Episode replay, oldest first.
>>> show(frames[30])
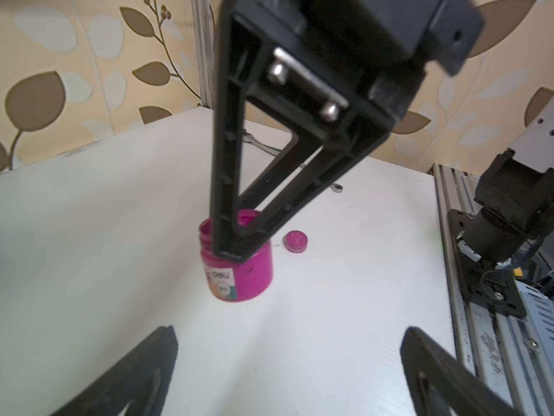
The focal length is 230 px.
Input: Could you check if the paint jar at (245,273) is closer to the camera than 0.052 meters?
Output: no
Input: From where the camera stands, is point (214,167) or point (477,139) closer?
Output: point (214,167)
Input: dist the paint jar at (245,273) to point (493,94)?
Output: 0.661 meters
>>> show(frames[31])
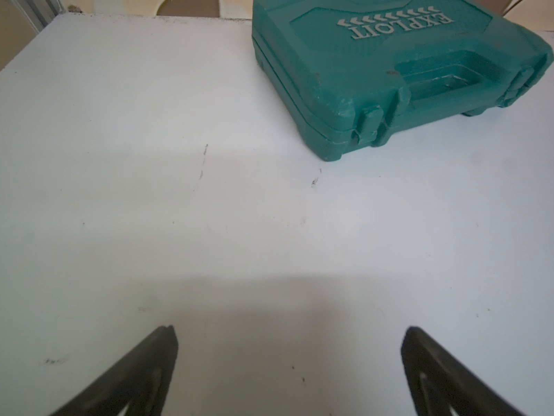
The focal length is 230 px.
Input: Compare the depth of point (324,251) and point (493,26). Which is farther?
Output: point (493,26)
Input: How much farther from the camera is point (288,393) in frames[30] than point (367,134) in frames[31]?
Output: 0.031 meters
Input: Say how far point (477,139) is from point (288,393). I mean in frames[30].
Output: 0.645 meters
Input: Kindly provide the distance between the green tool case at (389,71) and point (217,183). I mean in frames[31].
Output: 0.152 meters
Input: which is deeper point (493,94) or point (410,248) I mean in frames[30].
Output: point (493,94)
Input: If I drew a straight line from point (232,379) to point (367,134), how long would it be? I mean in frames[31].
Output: 0.173 meters
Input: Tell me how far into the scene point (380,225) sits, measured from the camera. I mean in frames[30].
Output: 0.383 meters
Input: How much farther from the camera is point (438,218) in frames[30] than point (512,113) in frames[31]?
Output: 0.183 meters
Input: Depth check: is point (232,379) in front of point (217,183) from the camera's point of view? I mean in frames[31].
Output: yes
